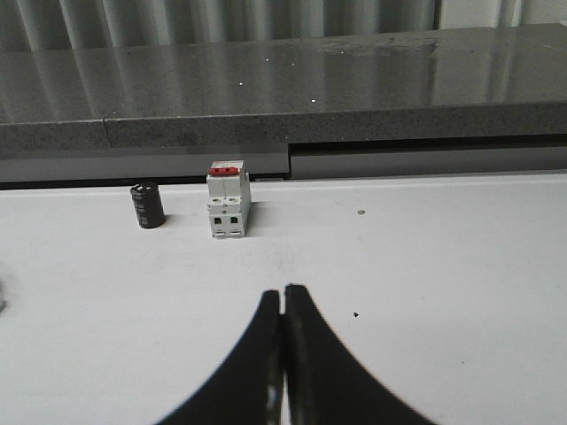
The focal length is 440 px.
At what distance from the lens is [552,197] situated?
1.675 ft

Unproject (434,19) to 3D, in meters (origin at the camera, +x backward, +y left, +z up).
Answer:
(-1.035, -0.362, 0.431)

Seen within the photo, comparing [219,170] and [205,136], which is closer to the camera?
[219,170]

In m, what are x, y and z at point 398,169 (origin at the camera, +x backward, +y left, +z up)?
(-0.589, -0.159, 0.044)

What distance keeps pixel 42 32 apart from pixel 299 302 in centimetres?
121.4

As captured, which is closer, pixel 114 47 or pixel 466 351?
pixel 466 351

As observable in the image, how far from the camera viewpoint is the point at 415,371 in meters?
0.307

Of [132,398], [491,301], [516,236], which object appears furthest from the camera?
[516,236]

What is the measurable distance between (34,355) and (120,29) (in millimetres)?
913

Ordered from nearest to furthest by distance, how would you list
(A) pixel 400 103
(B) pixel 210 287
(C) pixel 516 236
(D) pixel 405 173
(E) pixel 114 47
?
(B) pixel 210 287
(C) pixel 516 236
(A) pixel 400 103
(D) pixel 405 173
(E) pixel 114 47

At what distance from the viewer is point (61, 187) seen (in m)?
0.621

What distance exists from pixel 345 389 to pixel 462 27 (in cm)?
114.9

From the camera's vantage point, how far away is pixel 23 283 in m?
0.429

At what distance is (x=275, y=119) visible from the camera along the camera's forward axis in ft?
1.786

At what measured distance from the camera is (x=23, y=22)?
1.068 m

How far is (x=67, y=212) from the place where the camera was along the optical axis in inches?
21.64

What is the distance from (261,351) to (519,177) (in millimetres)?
571

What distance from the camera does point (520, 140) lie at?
581mm

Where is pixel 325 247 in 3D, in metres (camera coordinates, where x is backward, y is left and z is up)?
(-0.449, -0.046, -0.047)

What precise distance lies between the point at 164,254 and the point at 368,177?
0.291 m

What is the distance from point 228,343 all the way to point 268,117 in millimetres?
297

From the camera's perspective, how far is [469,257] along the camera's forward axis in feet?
1.378

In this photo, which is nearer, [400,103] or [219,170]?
[219,170]
